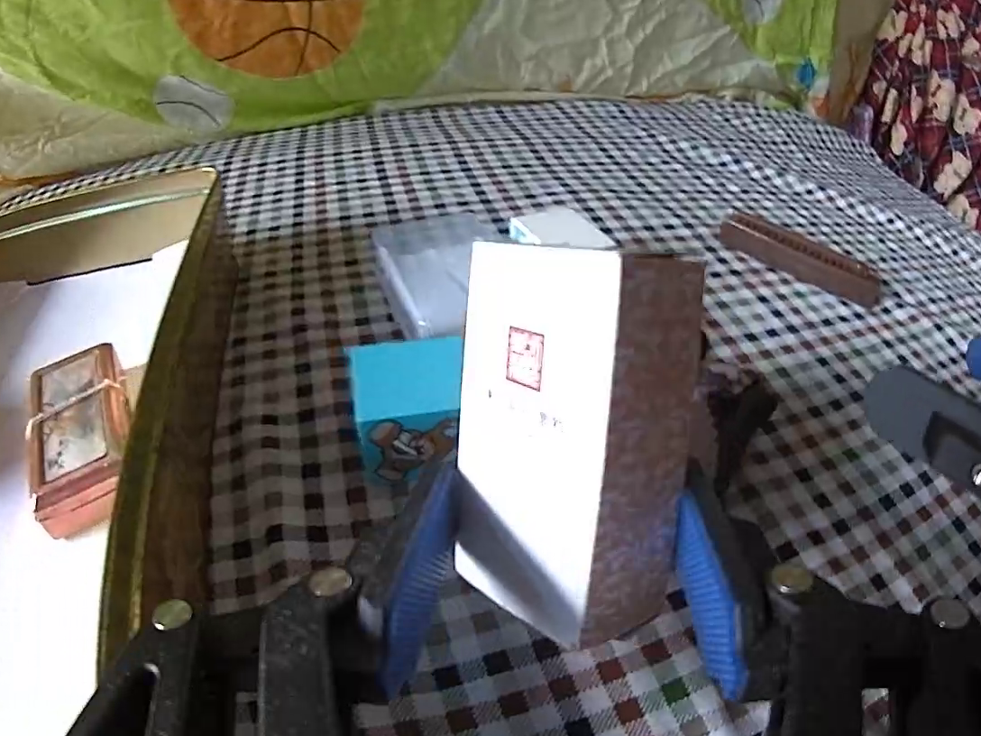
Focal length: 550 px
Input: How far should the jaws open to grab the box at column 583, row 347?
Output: Approximately 4.4 cm.
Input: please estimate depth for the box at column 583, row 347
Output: Its depth is about 8.7 cm.
